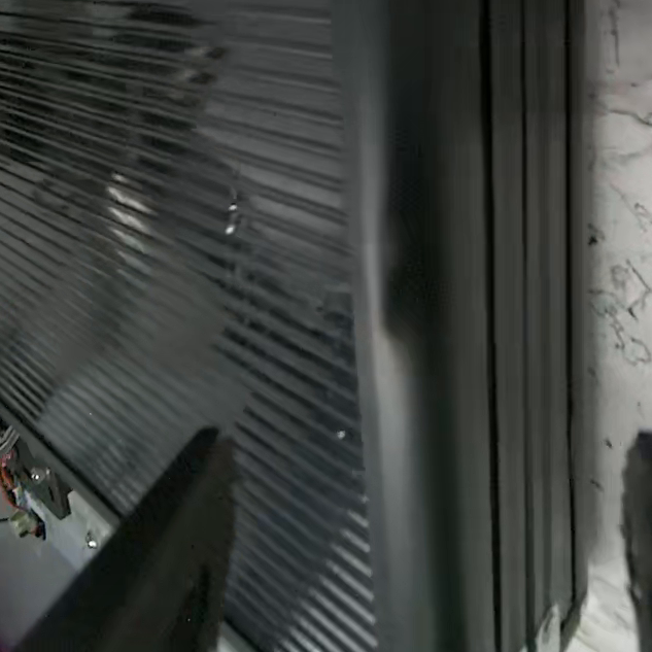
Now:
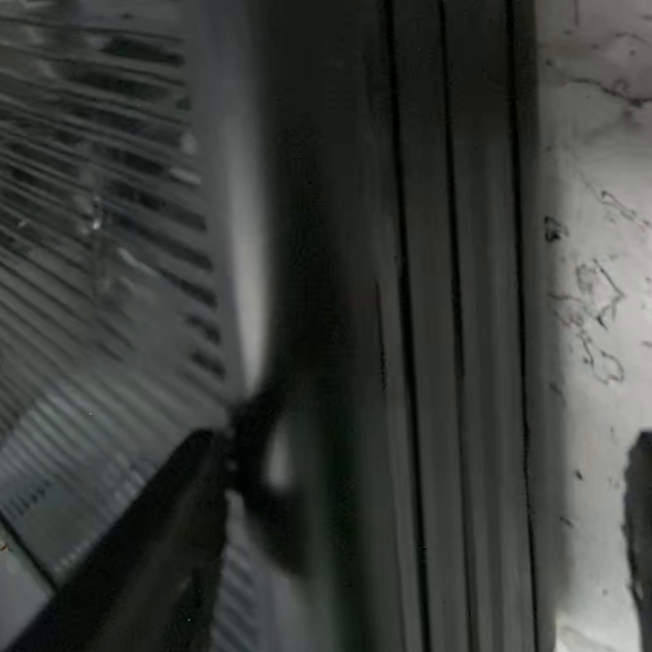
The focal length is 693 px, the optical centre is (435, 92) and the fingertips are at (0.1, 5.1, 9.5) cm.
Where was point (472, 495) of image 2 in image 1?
[532, 459]
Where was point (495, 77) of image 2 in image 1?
[558, 110]
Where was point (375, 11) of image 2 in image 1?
[479, 70]
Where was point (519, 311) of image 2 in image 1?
[567, 303]
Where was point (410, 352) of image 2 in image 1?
[494, 336]
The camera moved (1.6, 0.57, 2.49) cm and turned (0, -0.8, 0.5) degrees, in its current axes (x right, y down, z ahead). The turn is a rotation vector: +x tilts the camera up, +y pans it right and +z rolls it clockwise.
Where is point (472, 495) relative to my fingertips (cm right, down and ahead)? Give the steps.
Same point in image 1: (532, 459)
Lens distortion: small
With the camera's turn undone = (532, 459) rotated by (0, 0.8, -0.5) degrees = (545, 459)
Parallax in x = 545 - 472 = 73 px
Pixels from centre = 545 - 435 = 110 px
Depth = (focal length · move right - pixels from centre · move ahead) / parallax = (693 · 1.6 - 110 · 2.49) / 73 = (1108.8 - 273.9) / 73 = 834.9 / 73 = 11.4 cm
Right of the camera ≈ 0.6 cm
Down from the camera ≈ 6.2 cm
Offset = (right, down, depth) - fingertips = (0.6, 6.2, 11.4) - (0.1, 5.1, 9.5) = (0.5, 1.1, 1.9) cm
Is that point where the fingertips would close? no
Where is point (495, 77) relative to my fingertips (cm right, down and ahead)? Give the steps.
Same point in image 1: (558, 110)
Lens distortion: small
With the camera's turn undone = (558, 110) rotated by (0, 0.8, -0.5) degrees = (568, 109)
Parallax in x = 568 - 495 = 73 px
Pixels from centre = 568 - 435 = 133 px
Depth = (focal length · move right - pixels from centre · move ahead) / parallax = (693 · 1.6 - 133 · 2.49) / 73 = (1108.8 - 331.17) / 73 = 777.63 / 73 = 10.7 cm
Right of the camera = (x - centre x) · depth / focal length = (495 - 435) · 10.7 / 693 = 0.9 cm
Down from the camera = (y - centre y) · depth / focal length = (77 - 92) · 10.7 / 693 = -0.2 cm
Offset = (right, down, depth) - fingertips = (0.9, -0.2, 10.7) - (0.1, 5.1, 9.5) = (0.8, -5.3, 1.2) cm
Is that point where the fingertips would close? no
